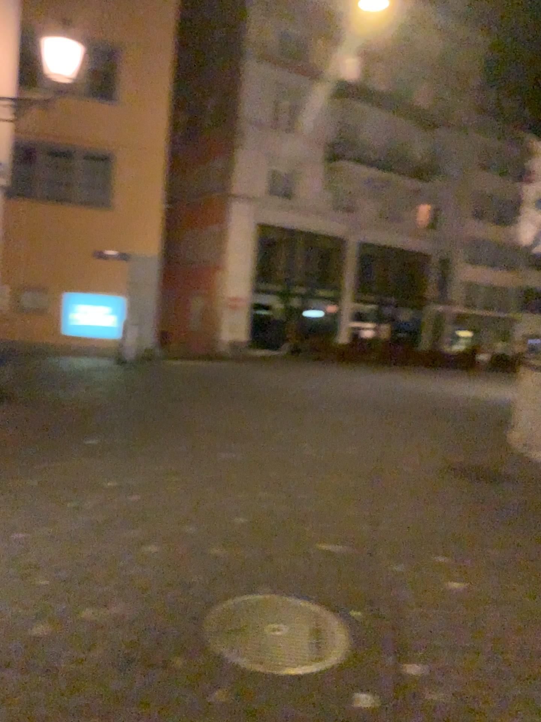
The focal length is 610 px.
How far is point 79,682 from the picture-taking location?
98.2 inches

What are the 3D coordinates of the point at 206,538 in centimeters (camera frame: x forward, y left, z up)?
(408, 43, -124)

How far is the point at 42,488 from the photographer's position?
4766mm

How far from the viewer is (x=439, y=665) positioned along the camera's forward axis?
2.81 metres

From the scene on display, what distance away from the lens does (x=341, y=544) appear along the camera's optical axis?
418 cm

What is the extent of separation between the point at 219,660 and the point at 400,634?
36.9 inches

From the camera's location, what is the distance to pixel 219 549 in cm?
393

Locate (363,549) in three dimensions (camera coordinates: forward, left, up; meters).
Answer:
(4.11, -0.63, -1.33)

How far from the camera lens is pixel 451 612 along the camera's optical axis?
3316 mm

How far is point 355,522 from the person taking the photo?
4.60 m

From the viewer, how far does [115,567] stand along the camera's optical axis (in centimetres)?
354

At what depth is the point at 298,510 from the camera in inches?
187

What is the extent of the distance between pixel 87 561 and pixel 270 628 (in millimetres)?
1218

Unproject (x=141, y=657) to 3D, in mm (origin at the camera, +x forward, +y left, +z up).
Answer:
(2701, 569, -1345)
